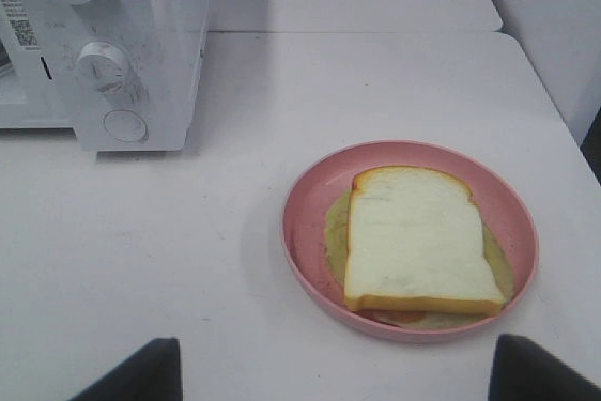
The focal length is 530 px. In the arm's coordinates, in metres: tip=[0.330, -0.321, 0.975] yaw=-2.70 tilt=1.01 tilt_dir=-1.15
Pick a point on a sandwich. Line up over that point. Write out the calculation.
Sandwich: pixel (424, 240)
Going straight down, the gripper lands: below the picture
Error right in the picture: about 0.079 m
Error up in the picture: about 0.190 m
Picture right, in the arm's axes = (cos(yaw), sin(yaw)) = (cos(-2.70), sin(-2.70)) = (-0.904, -0.427)
Picture up, in the arm's axes = (-sin(yaw), cos(yaw)) = (0.427, -0.904)
Move = error right * picture right + error up * picture up = 0.079 * (-0.904, -0.427) + 0.190 * (0.427, -0.904) = (0.010, -0.205) m
Goal = tip + move = (0.330, -0.321) + (0.010, -0.205) = (0.340, -0.526) m
Distance to move = sqrt(0.010^2 + (-0.205)^2) = 0.205 m
Lined up already (within 0.02 m)? 0.205 >= 0.02, so no
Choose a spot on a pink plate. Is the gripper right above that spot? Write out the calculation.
Pink plate: pixel (305, 231)
Going straight down, the gripper lands: below the picture
Error right in the picture: about -0.011 m
Error up in the picture: about 0.231 m
Picture right, in the arm's axes = (cos(yaw), sin(yaw)) = (cos(-2.70), sin(-2.70)) = (-0.904, -0.427)
Picture up, in the arm's axes = (-sin(yaw), cos(yaw)) = (0.427, -0.904)
Move = error right * picture right + error up * picture up = -0.011 * (-0.904, -0.427) + 0.231 * (0.427, -0.904) = (0.109, -0.204) m
Goal = tip + move = (0.330, -0.321) + (0.109, -0.204) = (0.439, -0.525) m
Distance to move = sqrt(0.109^2 + (-0.204)^2) = 0.231 m
Lined up (within 0.02 m)? 0.231 >= 0.02, so no
